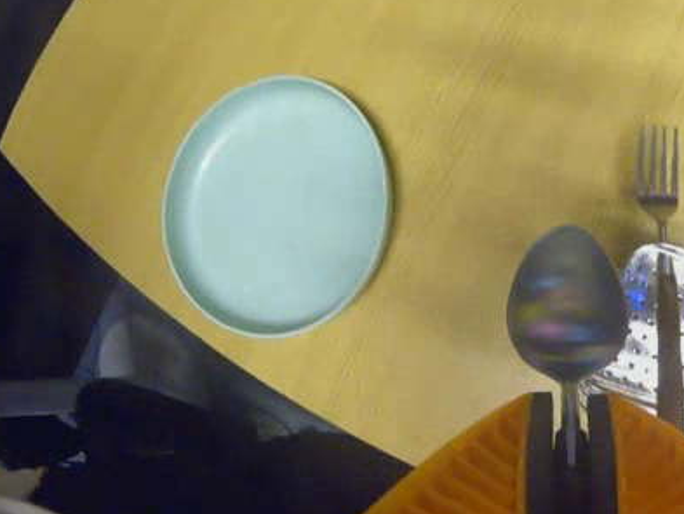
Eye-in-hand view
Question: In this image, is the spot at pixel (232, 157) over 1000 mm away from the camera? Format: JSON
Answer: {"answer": false}

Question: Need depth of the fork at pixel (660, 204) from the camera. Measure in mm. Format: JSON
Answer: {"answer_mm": 314}

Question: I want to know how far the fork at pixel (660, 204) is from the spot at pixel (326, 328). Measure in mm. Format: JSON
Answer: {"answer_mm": 253}

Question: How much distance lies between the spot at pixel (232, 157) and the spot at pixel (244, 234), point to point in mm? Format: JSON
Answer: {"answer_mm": 71}

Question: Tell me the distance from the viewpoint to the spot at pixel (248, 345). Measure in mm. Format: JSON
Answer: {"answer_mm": 450}

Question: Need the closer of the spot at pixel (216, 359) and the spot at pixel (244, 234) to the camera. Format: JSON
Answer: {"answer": "spot at pixel (244, 234)"}

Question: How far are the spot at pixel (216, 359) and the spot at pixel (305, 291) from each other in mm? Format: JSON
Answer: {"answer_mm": 834}

